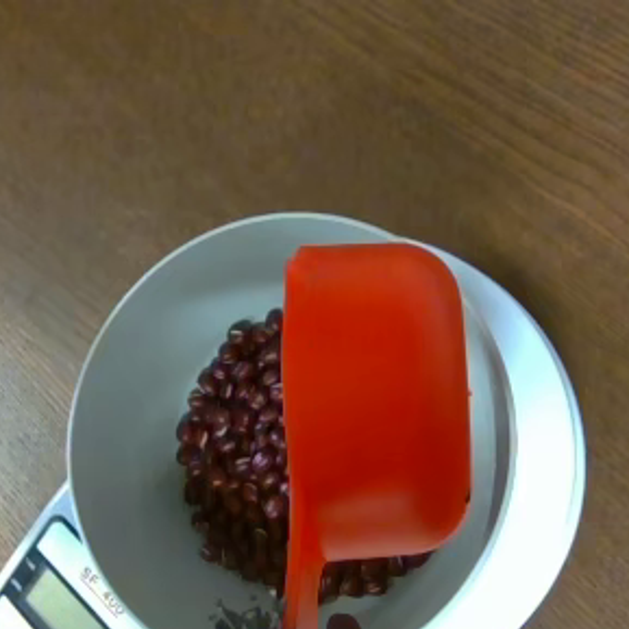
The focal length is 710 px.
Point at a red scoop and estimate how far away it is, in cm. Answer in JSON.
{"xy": [373, 392], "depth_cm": 9.7}
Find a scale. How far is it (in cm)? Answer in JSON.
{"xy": [547, 466], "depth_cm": 20.7}
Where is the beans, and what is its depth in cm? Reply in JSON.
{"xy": [236, 445], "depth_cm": 22.5}
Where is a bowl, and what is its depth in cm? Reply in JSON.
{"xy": [133, 379], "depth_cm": 21.2}
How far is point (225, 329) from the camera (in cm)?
22.9
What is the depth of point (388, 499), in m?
0.096
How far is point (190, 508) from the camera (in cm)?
23.0
